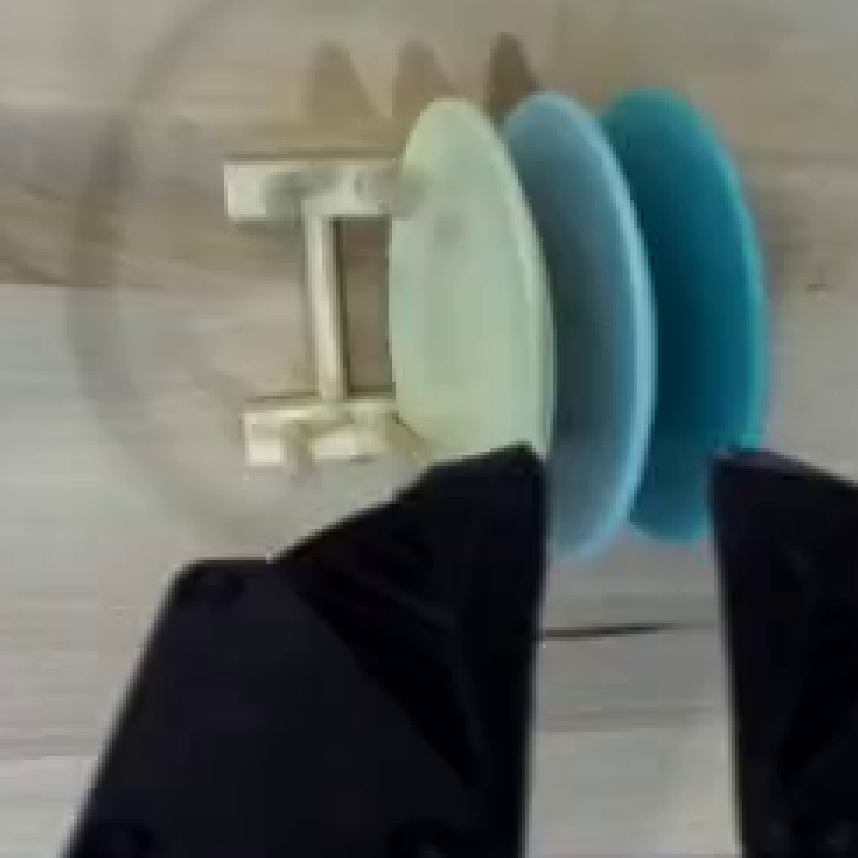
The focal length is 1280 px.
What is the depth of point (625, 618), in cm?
41.1
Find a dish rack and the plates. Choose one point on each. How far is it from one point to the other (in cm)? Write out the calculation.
Dish rack: pixel (323, 306), depth: about 35.6 cm
Plates: pixel (572, 306), depth: about 28.9 cm
Gap across the image: about 7.2 cm
Depth gap = 35.6 - 28.9 = 6.7 cm
Total distance = sqrt(gap across the image^2 + depth gap^2) = sqrt(7.2^2 + 6.7^2) = 9.8 cm
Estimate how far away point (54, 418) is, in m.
0.351
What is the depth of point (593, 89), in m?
0.373
